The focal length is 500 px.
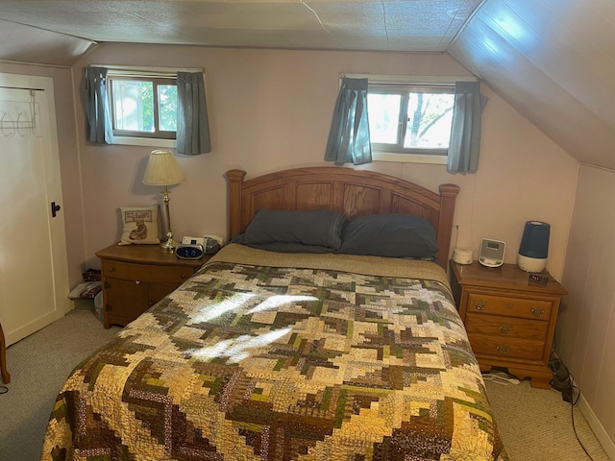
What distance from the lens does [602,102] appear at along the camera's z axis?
209 cm

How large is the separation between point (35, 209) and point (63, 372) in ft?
3.92

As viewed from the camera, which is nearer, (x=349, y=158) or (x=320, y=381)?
(x=320, y=381)

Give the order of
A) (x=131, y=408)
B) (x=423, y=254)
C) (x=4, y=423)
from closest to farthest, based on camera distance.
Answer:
(x=131, y=408), (x=4, y=423), (x=423, y=254)

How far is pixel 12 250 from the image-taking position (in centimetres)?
340

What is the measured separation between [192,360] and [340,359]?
59 centimetres

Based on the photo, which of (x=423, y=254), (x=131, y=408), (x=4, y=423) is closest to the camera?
(x=131, y=408)

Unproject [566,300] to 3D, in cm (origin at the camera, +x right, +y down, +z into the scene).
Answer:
(172, 46, 334)

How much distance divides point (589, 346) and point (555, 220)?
3.01 feet

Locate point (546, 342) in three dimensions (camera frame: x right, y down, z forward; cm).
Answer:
(150, 70, 315)

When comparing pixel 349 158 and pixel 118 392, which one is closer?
pixel 118 392

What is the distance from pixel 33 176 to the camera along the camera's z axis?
3.53 meters

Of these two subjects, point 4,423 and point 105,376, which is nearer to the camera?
point 105,376

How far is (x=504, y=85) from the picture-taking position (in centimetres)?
304

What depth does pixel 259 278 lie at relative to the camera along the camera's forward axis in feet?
9.61

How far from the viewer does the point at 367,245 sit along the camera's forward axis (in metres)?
3.33

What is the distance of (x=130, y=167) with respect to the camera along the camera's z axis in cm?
396

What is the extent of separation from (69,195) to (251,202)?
145cm

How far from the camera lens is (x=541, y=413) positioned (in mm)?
2906

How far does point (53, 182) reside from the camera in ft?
12.2

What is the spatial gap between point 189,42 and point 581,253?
9.67ft

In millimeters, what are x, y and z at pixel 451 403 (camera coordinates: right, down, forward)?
(501, 605, 1754)

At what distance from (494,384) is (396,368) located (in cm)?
153
